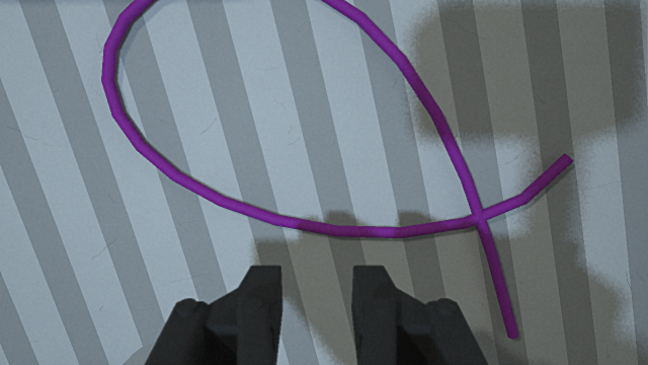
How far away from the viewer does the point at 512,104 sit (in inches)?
7.46

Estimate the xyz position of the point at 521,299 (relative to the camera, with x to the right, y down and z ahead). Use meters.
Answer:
(0.095, 0.056, 0.209)

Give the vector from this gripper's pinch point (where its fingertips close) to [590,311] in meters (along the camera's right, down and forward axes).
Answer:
(0.131, 0.032, 0.087)

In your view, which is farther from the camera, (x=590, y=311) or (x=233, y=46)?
(x=590, y=311)

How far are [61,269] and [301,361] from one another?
0.123 meters

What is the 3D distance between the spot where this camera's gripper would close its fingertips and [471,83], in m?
0.117

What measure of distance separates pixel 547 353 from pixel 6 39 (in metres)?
0.285

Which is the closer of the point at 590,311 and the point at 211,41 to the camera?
the point at 211,41

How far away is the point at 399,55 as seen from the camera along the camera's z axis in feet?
0.591

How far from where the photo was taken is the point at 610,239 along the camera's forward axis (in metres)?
0.203

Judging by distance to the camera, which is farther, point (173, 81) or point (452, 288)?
point (452, 288)

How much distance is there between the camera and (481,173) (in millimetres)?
196

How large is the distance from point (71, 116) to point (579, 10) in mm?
221

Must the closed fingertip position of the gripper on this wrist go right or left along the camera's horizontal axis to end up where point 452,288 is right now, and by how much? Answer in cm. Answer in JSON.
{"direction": "right", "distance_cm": 6.3}

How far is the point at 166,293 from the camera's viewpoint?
0.208 metres

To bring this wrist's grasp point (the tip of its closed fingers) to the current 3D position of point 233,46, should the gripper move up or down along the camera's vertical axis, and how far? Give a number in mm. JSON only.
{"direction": "up", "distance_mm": 88}

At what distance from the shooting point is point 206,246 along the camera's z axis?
20.3 centimetres

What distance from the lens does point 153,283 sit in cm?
20.7

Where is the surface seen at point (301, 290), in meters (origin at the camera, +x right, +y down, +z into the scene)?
(-0.011, 0.051, 0.208)

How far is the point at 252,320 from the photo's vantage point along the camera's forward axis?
96 millimetres

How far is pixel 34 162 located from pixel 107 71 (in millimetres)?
56

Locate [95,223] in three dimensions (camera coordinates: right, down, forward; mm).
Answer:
(-105, 19, 200)

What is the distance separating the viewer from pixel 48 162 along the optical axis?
19.5 cm

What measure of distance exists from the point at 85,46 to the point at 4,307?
131 millimetres

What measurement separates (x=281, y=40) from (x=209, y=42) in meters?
0.031
